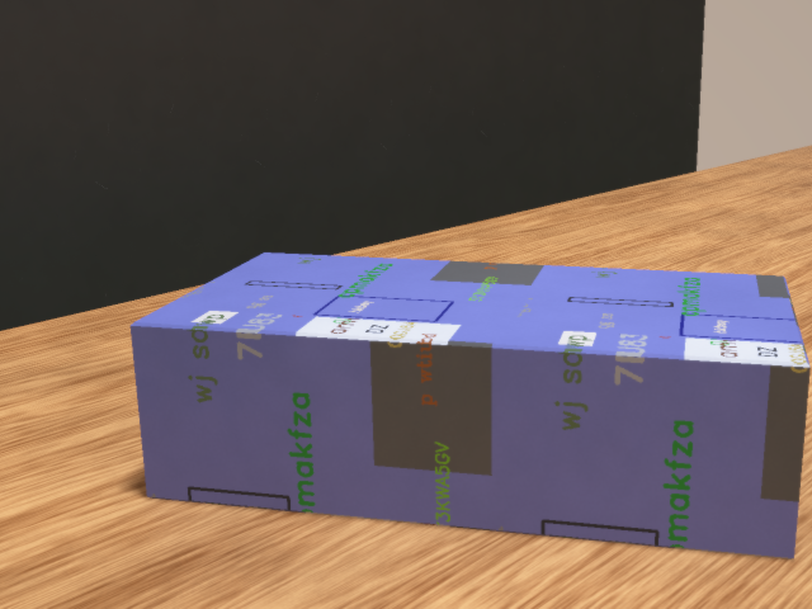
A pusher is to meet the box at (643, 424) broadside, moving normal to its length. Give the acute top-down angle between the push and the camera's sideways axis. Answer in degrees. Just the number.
74

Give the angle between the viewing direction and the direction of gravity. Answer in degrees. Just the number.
74

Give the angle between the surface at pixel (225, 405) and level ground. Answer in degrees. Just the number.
90

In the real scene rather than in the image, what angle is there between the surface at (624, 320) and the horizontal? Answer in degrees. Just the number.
0

